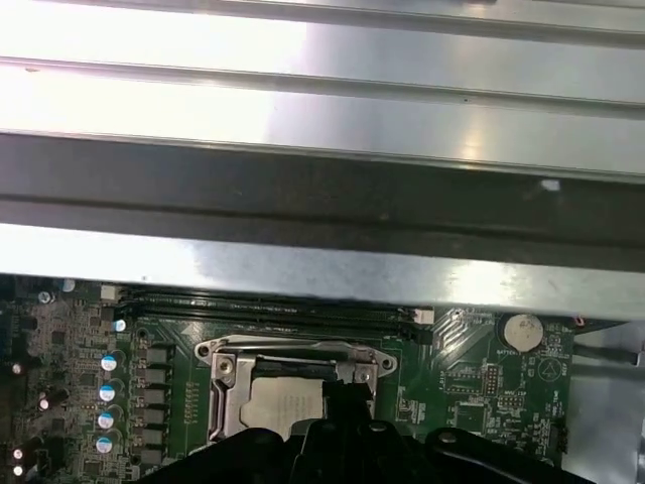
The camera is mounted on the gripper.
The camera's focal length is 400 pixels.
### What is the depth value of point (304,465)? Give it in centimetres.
9.0 centimetres

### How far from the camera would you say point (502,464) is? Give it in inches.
3.8 inches

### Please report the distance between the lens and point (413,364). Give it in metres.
0.207 metres

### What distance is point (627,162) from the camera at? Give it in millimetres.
219 millimetres

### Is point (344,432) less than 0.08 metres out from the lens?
No

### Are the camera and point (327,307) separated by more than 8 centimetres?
Yes

